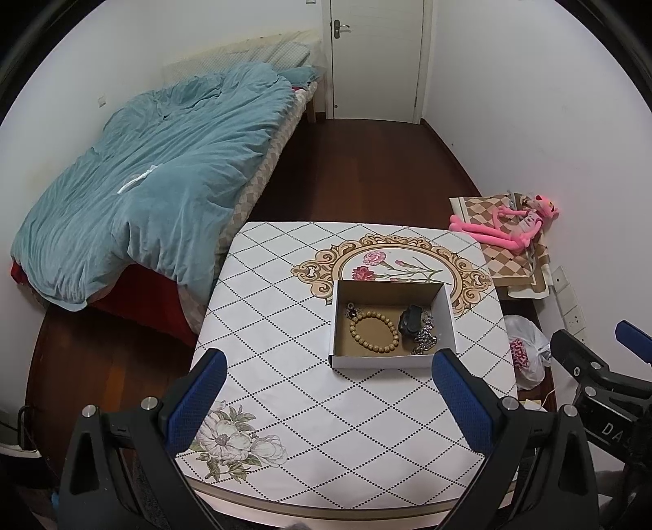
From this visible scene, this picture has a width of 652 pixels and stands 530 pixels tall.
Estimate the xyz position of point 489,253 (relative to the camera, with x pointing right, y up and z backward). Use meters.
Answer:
(0.605, 0.088, -0.795)

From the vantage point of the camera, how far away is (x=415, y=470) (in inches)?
10.55

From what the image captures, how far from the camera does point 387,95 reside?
6.090ft

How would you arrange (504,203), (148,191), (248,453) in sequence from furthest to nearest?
(504,203)
(148,191)
(248,453)

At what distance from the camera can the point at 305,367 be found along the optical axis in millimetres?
374

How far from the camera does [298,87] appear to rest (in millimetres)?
1346

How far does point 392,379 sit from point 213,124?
0.920 m

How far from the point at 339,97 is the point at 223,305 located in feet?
7.578

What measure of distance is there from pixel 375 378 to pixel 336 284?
15.9 centimetres

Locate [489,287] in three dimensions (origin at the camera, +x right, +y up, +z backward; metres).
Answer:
(0.338, -0.022, -0.445)

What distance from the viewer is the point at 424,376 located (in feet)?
1.166

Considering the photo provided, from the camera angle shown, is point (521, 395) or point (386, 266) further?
point (521, 395)

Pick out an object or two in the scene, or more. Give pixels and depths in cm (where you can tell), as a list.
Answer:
- cardboard box (392, 361): 32.5 cm
- bead bracelet (374, 331)
- desk (285, 367): 37.4 cm

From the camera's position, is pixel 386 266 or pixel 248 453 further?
pixel 386 266

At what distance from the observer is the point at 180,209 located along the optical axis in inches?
16.31

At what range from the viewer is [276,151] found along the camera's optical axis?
0.849 meters

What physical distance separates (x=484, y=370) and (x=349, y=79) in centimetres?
241.5

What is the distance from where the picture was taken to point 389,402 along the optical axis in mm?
336
